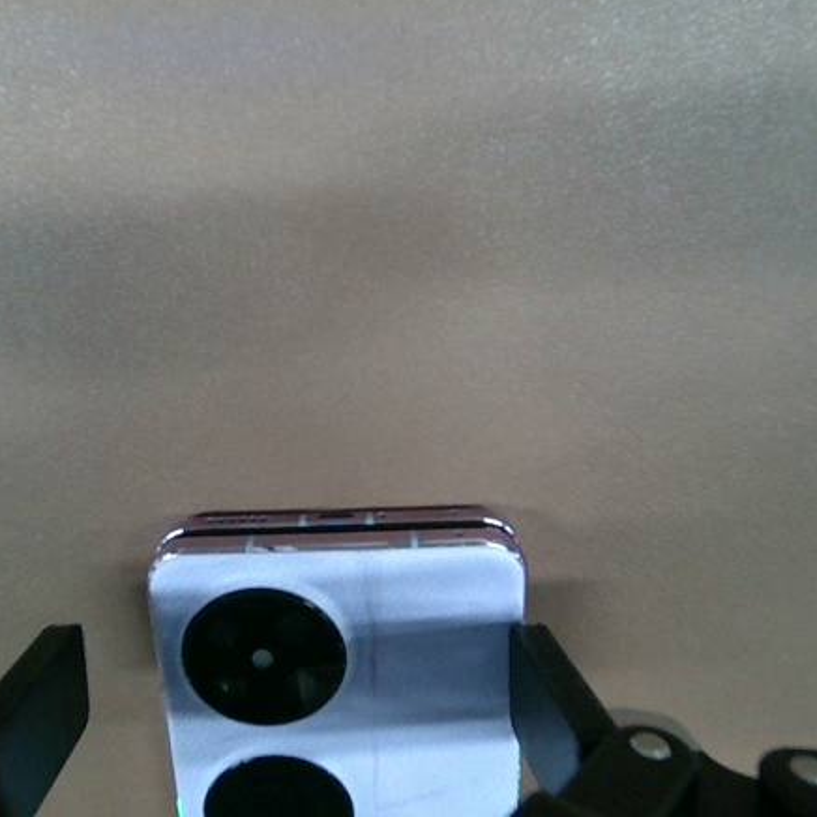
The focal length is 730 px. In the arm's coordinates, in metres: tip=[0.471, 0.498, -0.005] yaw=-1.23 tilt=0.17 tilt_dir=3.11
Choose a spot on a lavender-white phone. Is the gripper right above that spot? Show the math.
Lavender-white phone: pixel (362, 669)
Where the gripper would land: (299, 634)
Gap right in the picture ≈ 0.015 m
Gap up in the picture ≈ 0.007 m (as if seen from straight overhead; perspective puts the point's pixel below the landing spot)
Picture right, in the arm's axes = (cos(yaw), sin(yaw)) = (cos(-1.23), sin(-1.23)) = (0.334, -0.942)
Picture up, in the arm's axes = (-sin(yaw), cos(yaw)) = (0.942, 0.334)
Move = gap right × picture right + gap up × picture up = 0.015 × (0.334, -0.942) + 0.007 × (0.942, 0.334) = (0.012, -0.012) m
Goal = tip + move = (0.471, 0.498) + (0.012, -0.012) = (0.483, 0.486) m
Length of the move = √(0.012² + (-0.012)²) = 0.017 m
Lined up (within 0.02 m)? 0.017 < 0.02, so yes
